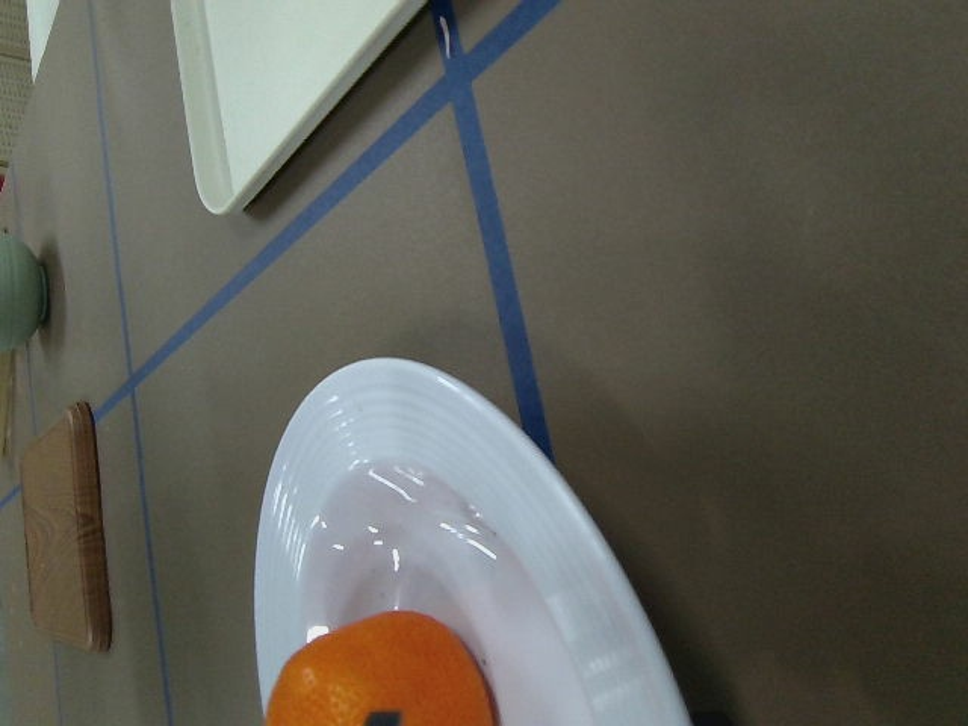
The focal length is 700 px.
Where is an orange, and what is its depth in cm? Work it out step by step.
Location: (398, 666)
Edges: (283, 668), (477, 668)
Span in pixels = 477 - 283 = 194 px
Actual span: about 5.4 cm
Depth = focal length * actual span / span in pixels = 700 * 5.4 / 194 = 19.5 cm
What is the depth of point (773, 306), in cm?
15.4
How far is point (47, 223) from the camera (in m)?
0.71
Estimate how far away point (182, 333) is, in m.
0.43
